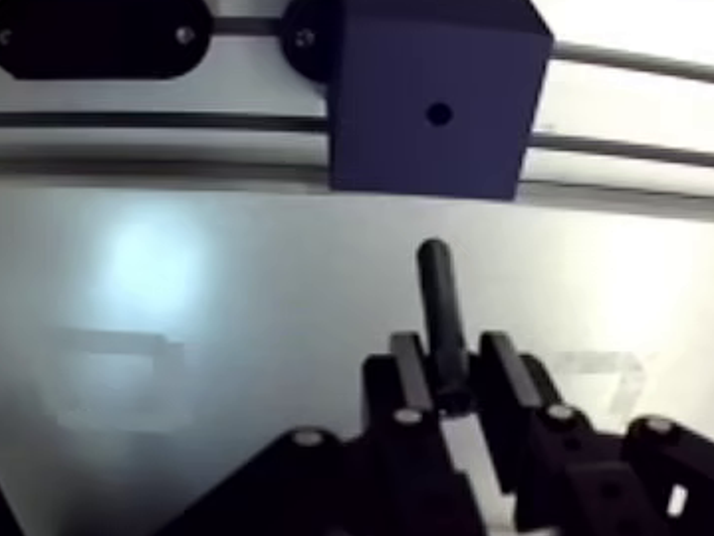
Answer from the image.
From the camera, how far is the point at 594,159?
Along the camera's viewing axis, the point at 594,159 is 37.6cm out.

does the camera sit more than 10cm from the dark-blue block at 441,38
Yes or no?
yes

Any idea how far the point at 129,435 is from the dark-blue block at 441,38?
Going straight from the point at 129,435 to the dark-blue block at 441,38 covers 36.1cm.

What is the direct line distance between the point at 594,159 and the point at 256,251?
The point at 256,251 lies at a distance from the point at 594,159 of about 18.1cm.

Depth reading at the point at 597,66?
The scene depth at the point at 597,66 is 34.0cm.

